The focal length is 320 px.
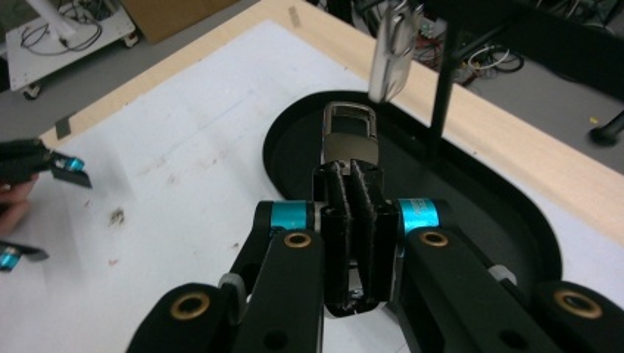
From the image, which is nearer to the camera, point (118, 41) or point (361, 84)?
point (361, 84)

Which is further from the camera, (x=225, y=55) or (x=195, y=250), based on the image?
(x=225, y=55)

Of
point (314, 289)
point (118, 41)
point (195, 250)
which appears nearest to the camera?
point (314, 289)

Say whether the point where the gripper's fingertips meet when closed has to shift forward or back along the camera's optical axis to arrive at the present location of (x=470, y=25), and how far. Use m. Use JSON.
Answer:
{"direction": "forward", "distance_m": 0.061}

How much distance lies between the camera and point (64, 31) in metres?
1.70

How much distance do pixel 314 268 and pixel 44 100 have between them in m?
2.10

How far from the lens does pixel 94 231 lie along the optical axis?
0.36 metres

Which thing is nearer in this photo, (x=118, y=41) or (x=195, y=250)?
(x=195, y=250)

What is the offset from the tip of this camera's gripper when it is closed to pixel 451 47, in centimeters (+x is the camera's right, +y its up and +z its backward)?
(8.0, 8.9, -9.1)

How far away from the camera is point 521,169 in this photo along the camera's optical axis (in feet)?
1.09

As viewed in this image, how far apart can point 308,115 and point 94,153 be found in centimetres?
29.7

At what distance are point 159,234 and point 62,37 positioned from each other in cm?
199.7

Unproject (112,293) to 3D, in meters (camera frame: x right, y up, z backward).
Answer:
(-0.200, -0.118, -0.319)

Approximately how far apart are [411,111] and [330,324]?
0.26m

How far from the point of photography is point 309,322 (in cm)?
4.9

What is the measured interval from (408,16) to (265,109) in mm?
254

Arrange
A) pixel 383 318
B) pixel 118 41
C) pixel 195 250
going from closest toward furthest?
pixel 383 318 < pixel 195 250 < pixel 118 41

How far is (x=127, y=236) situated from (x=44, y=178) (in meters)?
0.18

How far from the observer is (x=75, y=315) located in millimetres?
314

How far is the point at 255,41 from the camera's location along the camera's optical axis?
1.636 feet

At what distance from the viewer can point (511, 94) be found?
1.14 meters

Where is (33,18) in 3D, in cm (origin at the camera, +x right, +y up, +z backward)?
(-173.9, 98.6, -199.0)

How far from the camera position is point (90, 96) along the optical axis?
5.150ft

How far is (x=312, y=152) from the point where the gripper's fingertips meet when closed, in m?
0.25

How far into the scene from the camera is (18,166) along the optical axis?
0.32m

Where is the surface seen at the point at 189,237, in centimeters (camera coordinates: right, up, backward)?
(-12.9, -6.5, -33.6)

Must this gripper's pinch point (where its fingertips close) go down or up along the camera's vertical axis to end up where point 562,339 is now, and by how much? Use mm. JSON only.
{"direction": "down", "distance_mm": 18}
